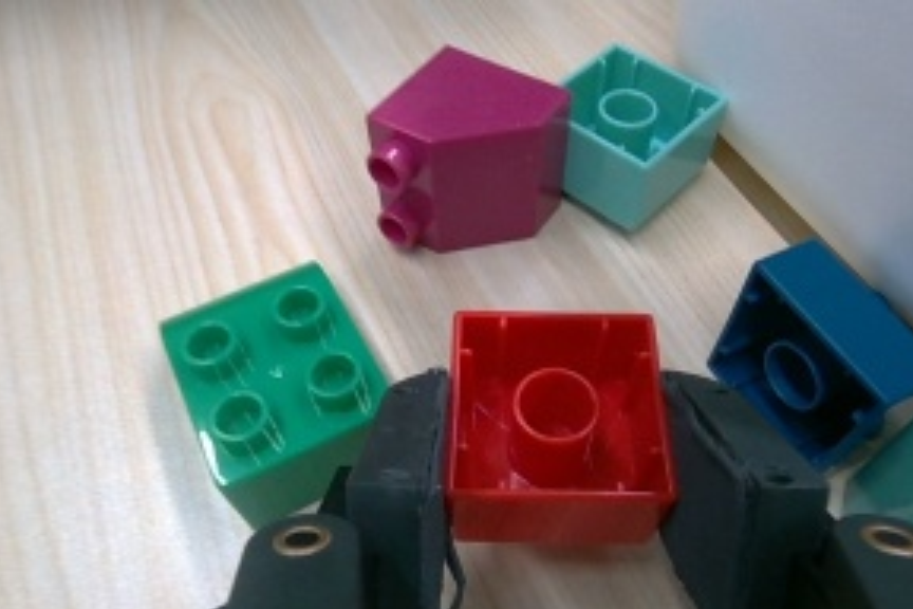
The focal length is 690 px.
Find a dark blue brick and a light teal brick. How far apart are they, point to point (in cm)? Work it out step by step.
Dark blue brick: pixel (822, 347), depth: about 11.4 cm
Light teal brick: pixel (638, 109), depth: about 15.6 cm
Difference in the image plane: about 6.0 cm
Depth difference = 15.6 - 11.4 = 4.2 cm
Distance = sqrt(difference in the image plane^2 + depth difference^2) = sqrt(6.0^2 + 4.2^2) = 7.3 cm
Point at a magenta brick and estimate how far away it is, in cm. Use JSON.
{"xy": [473, 147], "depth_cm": 13.6}
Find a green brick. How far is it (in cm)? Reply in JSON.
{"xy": [271, 388], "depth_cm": 11.7}
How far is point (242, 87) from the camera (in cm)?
19.1
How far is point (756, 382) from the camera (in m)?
0.13
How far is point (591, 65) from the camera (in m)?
0.16
